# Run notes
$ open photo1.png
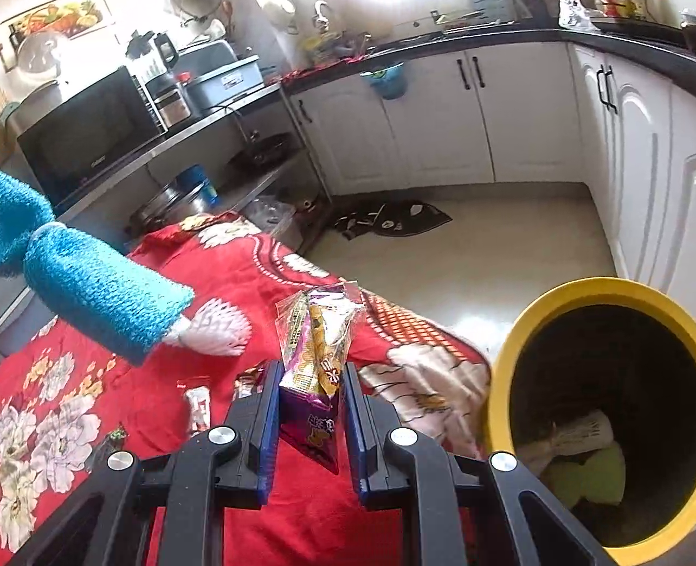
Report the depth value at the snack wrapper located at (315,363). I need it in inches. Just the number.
4

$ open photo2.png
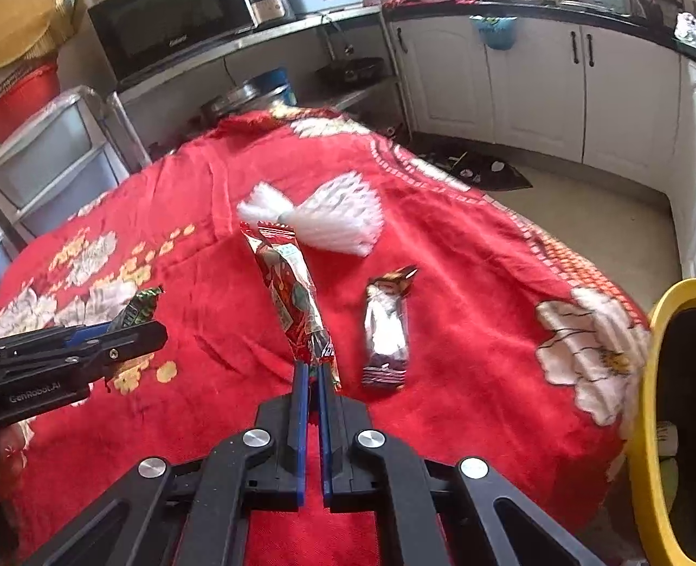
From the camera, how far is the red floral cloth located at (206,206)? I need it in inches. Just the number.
14

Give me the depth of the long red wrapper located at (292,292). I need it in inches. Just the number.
6

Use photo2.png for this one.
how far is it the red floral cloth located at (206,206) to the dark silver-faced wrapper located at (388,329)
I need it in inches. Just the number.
11

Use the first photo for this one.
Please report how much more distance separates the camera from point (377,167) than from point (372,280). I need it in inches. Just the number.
10

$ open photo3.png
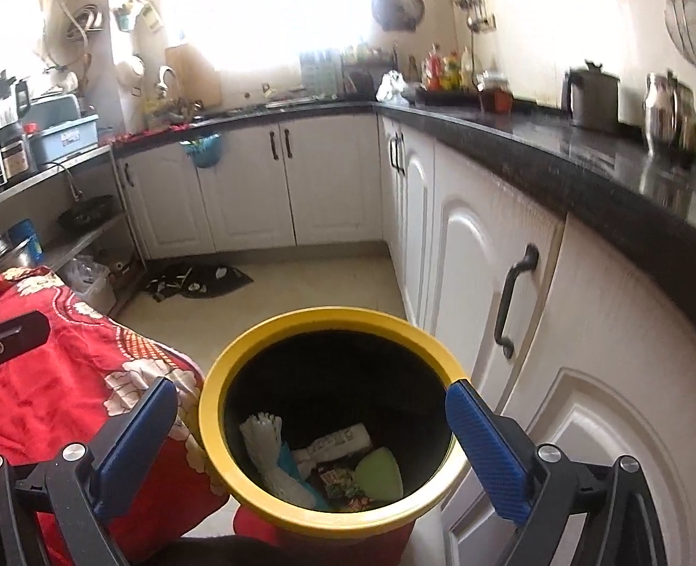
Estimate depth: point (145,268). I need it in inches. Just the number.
61

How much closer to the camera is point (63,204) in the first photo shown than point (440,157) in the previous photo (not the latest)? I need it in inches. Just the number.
31

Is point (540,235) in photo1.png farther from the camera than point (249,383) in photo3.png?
yes

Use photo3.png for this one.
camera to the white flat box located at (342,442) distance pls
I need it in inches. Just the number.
17

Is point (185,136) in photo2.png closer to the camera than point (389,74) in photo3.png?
yes

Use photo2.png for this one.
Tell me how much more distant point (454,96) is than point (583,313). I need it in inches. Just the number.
44

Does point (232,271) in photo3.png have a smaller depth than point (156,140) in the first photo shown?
no

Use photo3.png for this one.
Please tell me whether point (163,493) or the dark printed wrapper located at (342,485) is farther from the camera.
dark printed wrapper located at (342,485)

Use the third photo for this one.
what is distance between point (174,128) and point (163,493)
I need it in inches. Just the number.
59

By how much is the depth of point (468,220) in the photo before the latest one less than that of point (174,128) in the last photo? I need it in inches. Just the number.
39

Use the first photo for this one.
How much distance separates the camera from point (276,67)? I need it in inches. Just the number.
56

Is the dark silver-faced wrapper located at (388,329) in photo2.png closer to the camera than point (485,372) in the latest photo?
yes

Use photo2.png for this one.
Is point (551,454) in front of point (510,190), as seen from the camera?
yes

